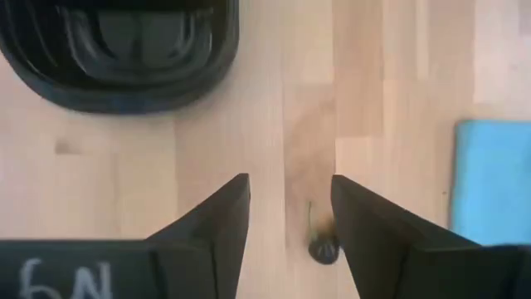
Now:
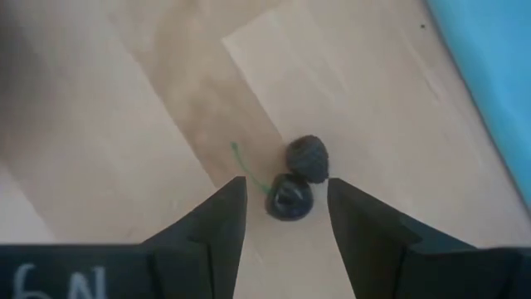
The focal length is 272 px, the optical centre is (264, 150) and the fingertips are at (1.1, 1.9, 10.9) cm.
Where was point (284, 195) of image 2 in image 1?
[325, 248]
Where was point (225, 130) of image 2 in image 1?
[309, 191]
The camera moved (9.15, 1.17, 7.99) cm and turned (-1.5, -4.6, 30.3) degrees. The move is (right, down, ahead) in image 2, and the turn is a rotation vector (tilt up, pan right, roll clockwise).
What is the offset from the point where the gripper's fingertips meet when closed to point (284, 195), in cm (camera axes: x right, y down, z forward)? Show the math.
In image 1: (325, 248)
Lens distortion: small
Corrected for the turn = (325, 248) rotated by (1.5, 4.6, -30.3) degrees = (387, 192)
Disparity in x = 387 − 284 = 103 px
Pixels from centre = 387 − 264 = 123 px
Depth = (focal length × move right − pixels from centre × move ahead) ÷ disparity = (272 × 9.15 − 123 × 7.99) ÷ 103 = (2488.8 − 982.77) ÷ 103 = 1506.03 ÷ 103 = 14.6 cm
Right of the camera = (x − centre x) × depth ÷ focal length = (284 − 264) × 14.6 ÷ 272 = 1.1 cm
Down from the camera = (y − centre y) × depth ÷ focal length = (195 − 150) × 14.6 ÷ 272 = 2.4 cm
Offset = (right, down, depth) − fingertips = (1.1, 2.4, 14.6) − (1.1, 1.9, 10.9) = (0.0, 0.5, 3.7) cm
Between the fingers? no
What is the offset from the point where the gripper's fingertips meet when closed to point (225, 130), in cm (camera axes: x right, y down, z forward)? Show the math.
In image 1: (309, 191)
Lens distortion: small
Corrected for the turn = (309, 191) rotated by (1.5, 4.6, -30.3) degrees = (344, 150)
Disparity in x = 344 − 225 = 119 px
Pixels from centre = 344 − 264 = 80 px
Depth = (focal length × move right − pixels from centre × move ahead) ÷ disparity = (272 × 9.15 − 80 × 7.99) ÷ 119 = (2488.8 − 639.2) ÷ 119 = 1849.6 ÷ 119 = 15.5 cm
Right of the camera = (x − centre x) × depth ÷ focal length = (225 − 264) × 15.5 ÷ 272 = -2.2 cm
Down from the camera = (y − centre y) × depth ÷ focal length = (130 − 150) × 15.5 ÷ 272 = -1.1 cm
Offset = (right, down, depth) − fingertips = (-2.2, -1.1, 15.5) − (1.1, 1.9, 10.9) = (-3.3, -3.0, 4.6) cm
Between the fingers? no
